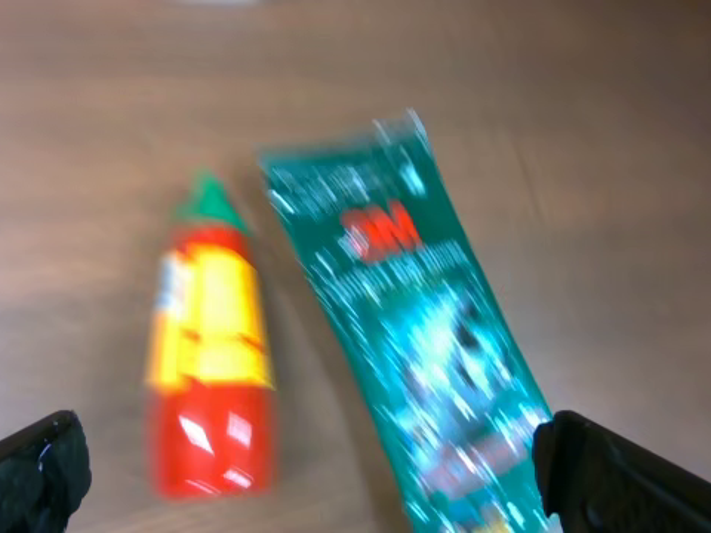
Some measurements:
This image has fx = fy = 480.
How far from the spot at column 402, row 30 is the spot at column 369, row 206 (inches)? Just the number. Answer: 7.9
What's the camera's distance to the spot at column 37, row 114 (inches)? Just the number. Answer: 11.5
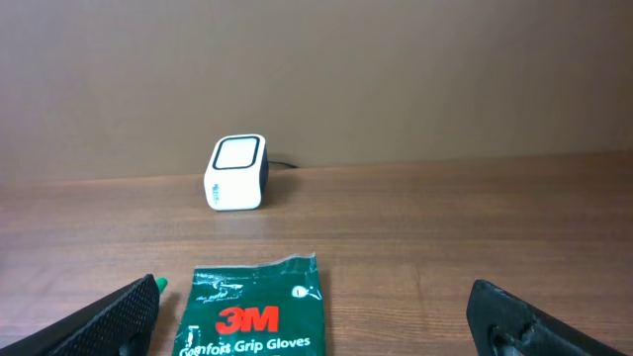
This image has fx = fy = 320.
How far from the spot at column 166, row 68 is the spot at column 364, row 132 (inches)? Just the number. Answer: 15.0
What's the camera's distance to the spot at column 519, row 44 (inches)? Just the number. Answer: 20.4
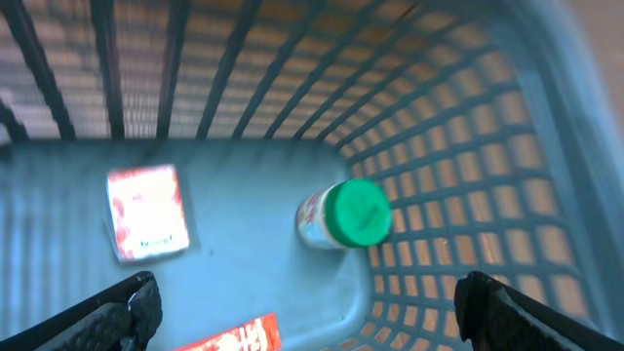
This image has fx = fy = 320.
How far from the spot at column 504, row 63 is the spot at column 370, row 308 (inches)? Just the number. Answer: 10.9
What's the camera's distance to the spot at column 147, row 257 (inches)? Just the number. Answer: 10.3
